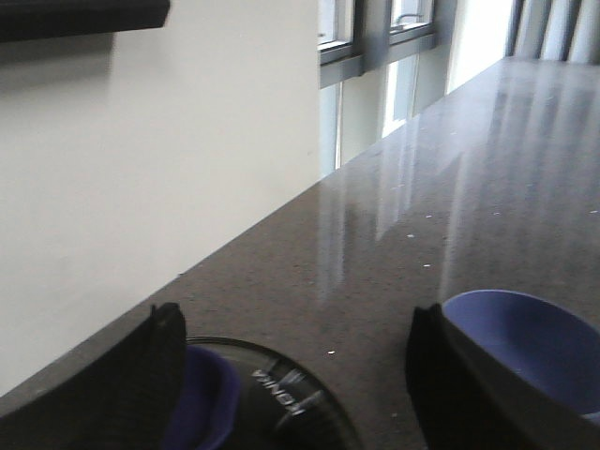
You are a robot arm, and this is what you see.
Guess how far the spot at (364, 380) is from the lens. I'd estimate 0.437m.
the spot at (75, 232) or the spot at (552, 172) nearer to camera The nearer one is the spot at (75, 232).
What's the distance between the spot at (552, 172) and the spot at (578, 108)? Roughly 0.538m in a straight line.
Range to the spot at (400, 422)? Depth: 0.398m.
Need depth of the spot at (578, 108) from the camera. It's about 1.286m away.
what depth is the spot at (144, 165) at Maybe 0.485m.
